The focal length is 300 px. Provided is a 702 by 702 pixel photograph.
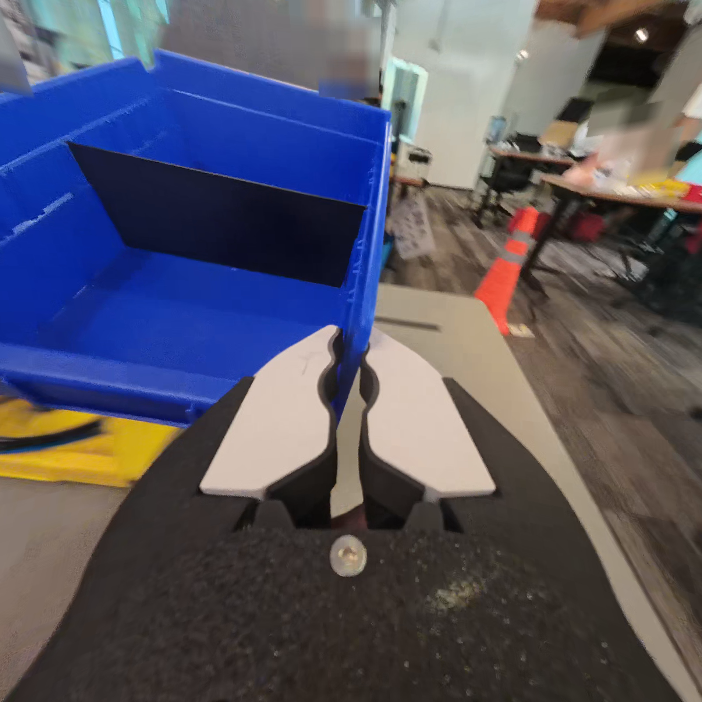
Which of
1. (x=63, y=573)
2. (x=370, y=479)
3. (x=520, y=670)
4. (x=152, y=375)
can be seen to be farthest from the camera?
(x=63, y=573)

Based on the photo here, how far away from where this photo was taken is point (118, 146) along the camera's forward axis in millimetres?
232

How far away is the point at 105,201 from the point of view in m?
0.214

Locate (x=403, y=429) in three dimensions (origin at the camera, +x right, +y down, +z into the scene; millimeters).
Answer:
(14, 20, 77)

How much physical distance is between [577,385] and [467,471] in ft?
6.324

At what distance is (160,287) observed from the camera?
22.7 centimetres

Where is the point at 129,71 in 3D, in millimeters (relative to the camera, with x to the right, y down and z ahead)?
(-175, -221, 234)

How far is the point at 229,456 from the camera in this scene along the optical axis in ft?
0.228

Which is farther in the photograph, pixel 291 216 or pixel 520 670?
pixel 291 216

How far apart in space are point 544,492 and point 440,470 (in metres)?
0.022

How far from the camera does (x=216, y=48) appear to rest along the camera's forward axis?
489 mm

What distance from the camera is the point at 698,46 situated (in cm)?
425.5

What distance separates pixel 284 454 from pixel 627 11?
8040mm

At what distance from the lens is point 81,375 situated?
122 millimetres

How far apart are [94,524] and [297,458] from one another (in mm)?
322

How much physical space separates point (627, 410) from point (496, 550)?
1.976m

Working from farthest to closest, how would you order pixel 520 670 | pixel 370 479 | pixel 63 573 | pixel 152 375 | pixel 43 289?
pixel 63 573, pixel 43 289, pixel 152 375, pixel 370 479, pixel 520 670

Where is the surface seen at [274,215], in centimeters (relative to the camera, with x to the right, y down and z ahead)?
(-5.4, -9.6, 21.0)

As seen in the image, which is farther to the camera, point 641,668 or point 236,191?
point 236,191

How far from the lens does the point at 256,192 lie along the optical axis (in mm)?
197

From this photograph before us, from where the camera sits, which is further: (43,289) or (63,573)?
(63,573)

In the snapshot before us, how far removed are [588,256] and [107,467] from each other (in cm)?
455.8

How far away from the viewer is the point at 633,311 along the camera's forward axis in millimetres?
2384
